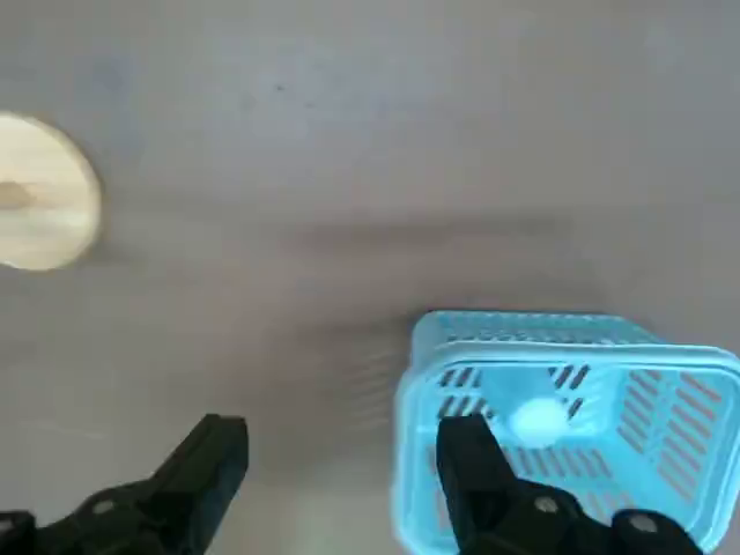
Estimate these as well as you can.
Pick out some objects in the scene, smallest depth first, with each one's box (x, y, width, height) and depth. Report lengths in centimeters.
white ball: [508, 398, 60, 51], 41.1 cm
round wooden lid: [0, 112, 101, 159], 42.6 cm
light blue plastic basket: [392, 311, 348, 244], 44.0 cm

